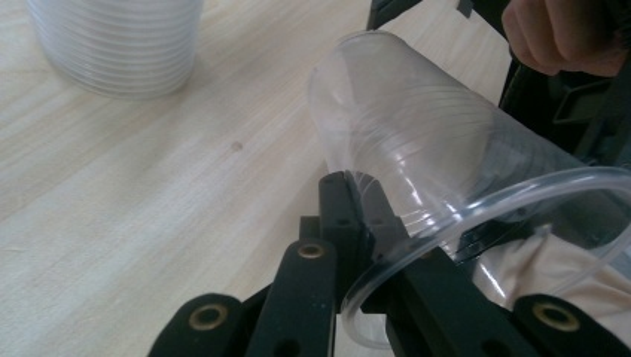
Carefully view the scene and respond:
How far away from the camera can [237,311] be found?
0.189 feet

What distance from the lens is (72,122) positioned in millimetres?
148

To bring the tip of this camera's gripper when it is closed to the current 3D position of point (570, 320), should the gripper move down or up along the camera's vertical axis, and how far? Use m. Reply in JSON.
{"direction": "down", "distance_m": 0.016}

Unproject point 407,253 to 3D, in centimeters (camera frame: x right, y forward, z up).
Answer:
(2.0, 7.1, -1.6)

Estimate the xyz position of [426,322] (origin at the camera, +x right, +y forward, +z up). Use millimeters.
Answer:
(19, 56, -25)

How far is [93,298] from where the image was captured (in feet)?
0.407

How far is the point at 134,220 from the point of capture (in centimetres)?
14.2

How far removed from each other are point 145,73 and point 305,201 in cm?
10.4

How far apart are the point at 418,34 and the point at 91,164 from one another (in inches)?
12.26

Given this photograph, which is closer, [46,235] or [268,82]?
[46,235]

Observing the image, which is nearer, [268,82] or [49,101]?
[49,101]

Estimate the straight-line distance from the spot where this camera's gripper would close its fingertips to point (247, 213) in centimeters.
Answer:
7.0

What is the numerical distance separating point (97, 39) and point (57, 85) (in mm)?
40

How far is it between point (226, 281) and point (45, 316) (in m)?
0.065

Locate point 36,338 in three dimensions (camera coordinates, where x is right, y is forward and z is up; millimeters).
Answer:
(-98, 113, -56)

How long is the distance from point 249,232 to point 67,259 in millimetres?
74

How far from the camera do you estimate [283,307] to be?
0.186 feet

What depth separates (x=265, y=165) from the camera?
18.3 centimetres

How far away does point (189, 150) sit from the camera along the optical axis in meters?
0.167

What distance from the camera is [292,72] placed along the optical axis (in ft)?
0.739

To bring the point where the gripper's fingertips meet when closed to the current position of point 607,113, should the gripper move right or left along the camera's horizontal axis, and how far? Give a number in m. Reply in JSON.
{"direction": "right", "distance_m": 0.096}

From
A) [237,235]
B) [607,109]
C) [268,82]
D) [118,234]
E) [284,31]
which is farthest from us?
[284,31]

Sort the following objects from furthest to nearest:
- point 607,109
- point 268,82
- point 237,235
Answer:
point 268,82 > point 237,235 > point 607,109

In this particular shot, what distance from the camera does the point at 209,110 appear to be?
18.3 centimetres

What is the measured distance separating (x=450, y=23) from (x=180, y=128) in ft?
1.134

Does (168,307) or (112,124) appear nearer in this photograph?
(168,307)

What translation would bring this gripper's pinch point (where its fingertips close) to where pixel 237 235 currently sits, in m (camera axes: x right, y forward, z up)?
(-0.048, 0.045, -0.021)
